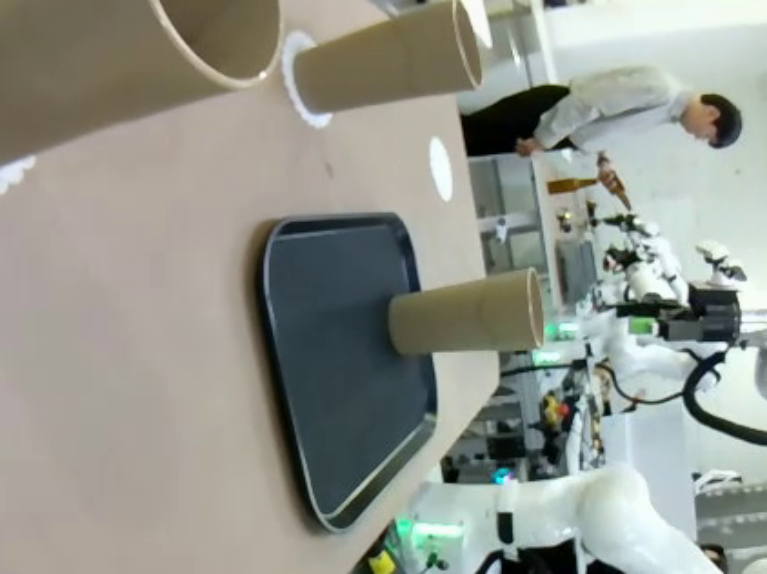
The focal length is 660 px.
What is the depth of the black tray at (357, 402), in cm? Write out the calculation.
True size ≈ 26.2 cm
Edges: (326, 216), (374, 497)
Apparent size = √((374 − 326)² + (497 − 216)²) = 285 px
Depth = focal length × true size ÷ apparent size = 660 × 26.2 ÷ 285 = 60.7 cm
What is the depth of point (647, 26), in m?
3.42
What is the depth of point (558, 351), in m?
2.66
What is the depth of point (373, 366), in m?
0.66
